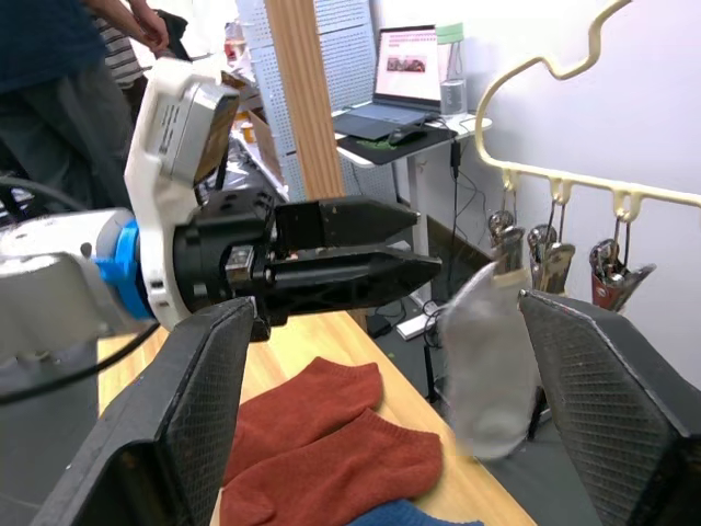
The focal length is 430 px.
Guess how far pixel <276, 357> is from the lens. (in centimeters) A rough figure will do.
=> 48 centimeters
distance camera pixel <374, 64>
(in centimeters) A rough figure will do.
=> 145 centimeters
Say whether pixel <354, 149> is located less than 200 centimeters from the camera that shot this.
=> yes
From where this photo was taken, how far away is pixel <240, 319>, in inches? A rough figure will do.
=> 4 inches
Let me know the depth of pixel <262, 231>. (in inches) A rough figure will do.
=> 7 inches
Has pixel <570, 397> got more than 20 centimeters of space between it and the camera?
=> no
